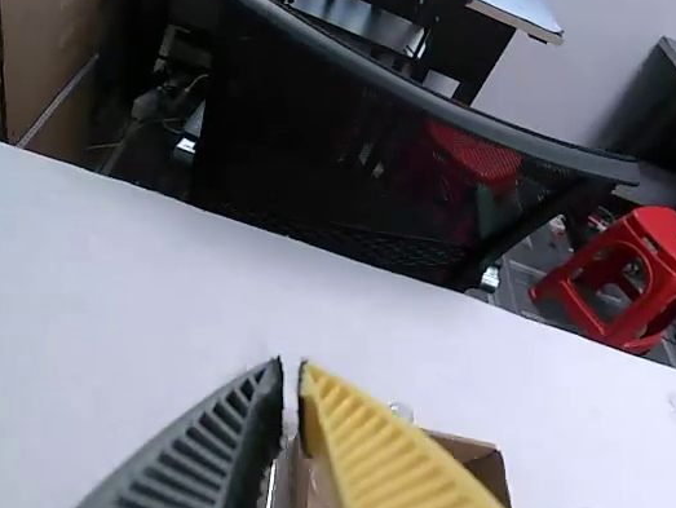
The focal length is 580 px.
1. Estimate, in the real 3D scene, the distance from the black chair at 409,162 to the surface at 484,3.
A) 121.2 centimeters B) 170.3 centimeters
A
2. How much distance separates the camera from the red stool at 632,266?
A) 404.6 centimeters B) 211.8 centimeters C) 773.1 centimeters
B
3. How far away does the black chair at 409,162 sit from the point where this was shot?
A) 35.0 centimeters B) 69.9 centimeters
B
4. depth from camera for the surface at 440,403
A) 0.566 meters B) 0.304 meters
A
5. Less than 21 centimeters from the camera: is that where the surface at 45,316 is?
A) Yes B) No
B
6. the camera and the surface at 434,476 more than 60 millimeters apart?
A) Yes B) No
A
